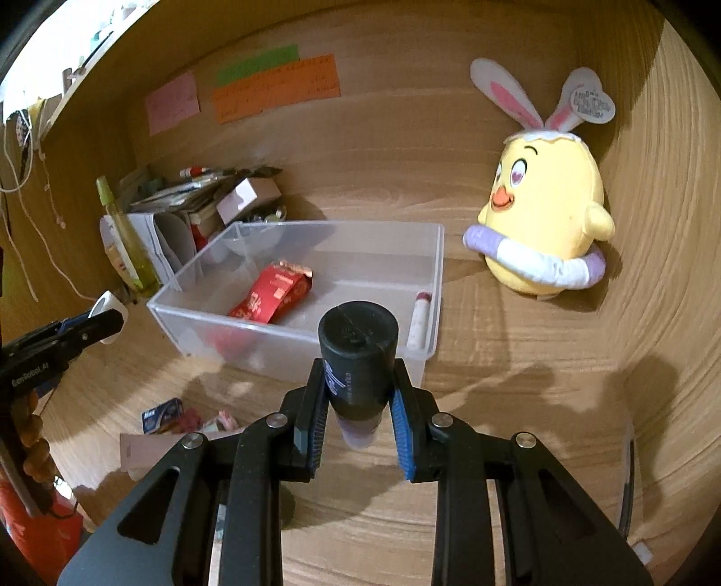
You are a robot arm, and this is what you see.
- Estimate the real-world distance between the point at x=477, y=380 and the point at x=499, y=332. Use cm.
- 6.1 cm
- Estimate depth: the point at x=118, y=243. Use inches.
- The camera is 12.2 in from the point at x=118, y=243.
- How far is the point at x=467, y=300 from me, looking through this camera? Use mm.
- The depth is 281 mm.
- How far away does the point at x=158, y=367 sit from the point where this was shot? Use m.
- Estimated at 0.258 m.
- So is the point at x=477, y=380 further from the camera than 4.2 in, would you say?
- yes
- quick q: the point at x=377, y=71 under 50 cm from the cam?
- yes
